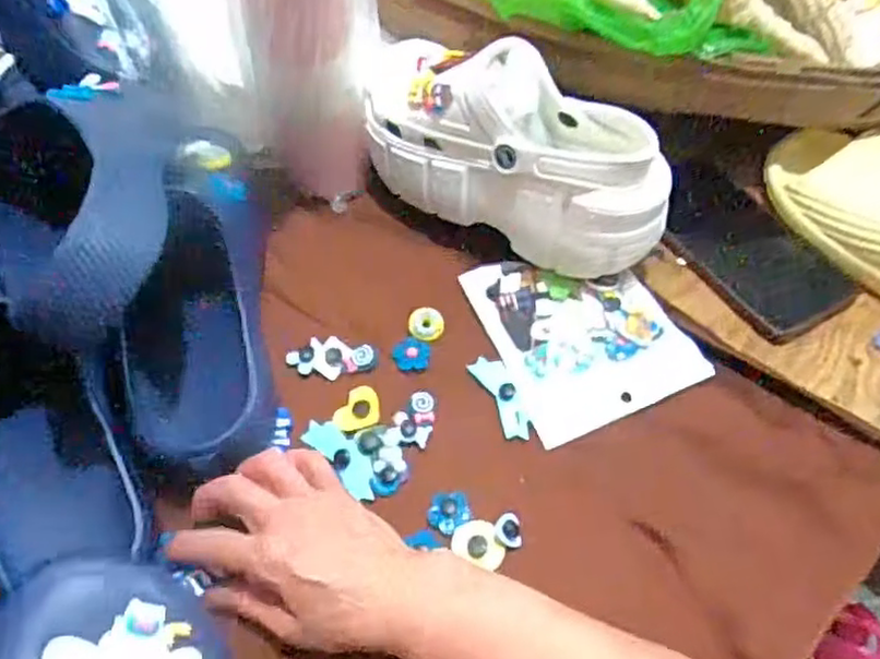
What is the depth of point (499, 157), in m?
0.462
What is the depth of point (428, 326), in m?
0.504
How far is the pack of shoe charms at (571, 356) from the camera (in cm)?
49.4
